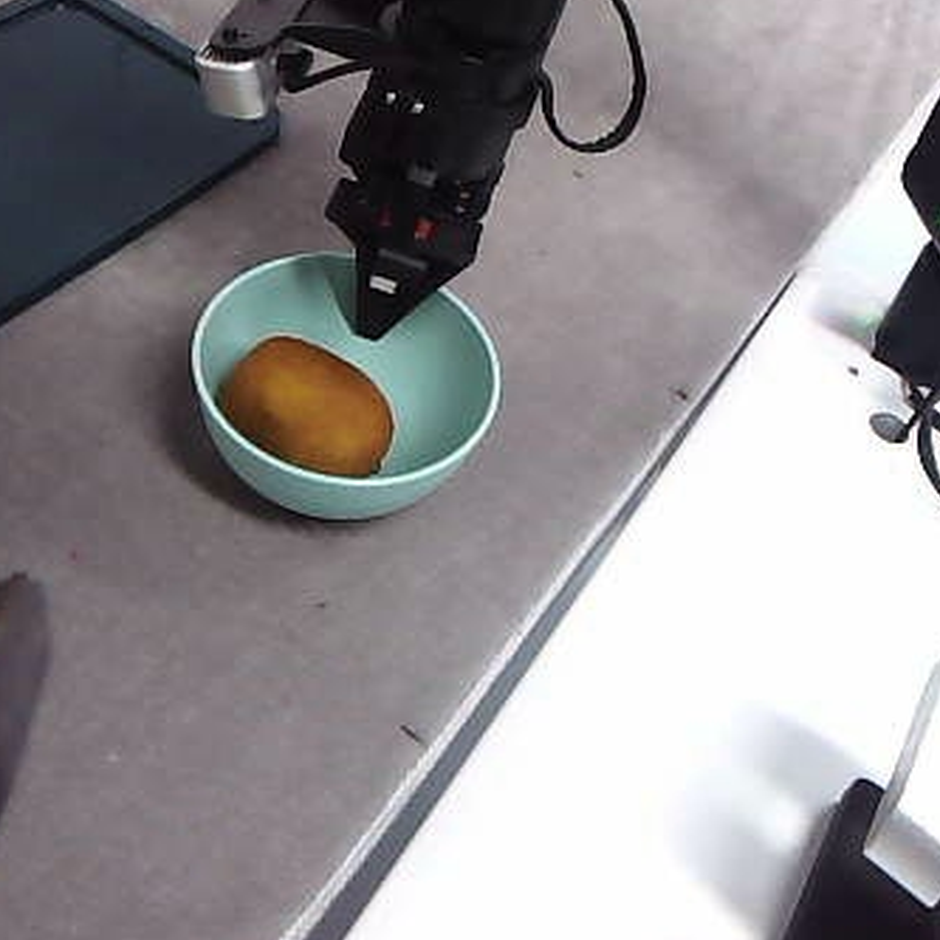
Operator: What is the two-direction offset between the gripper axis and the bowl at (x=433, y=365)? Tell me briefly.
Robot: It's 4 centimetres to the left and 15 centimetres down.
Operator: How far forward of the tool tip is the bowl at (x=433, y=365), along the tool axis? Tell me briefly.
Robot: Something like 39 centimetres.
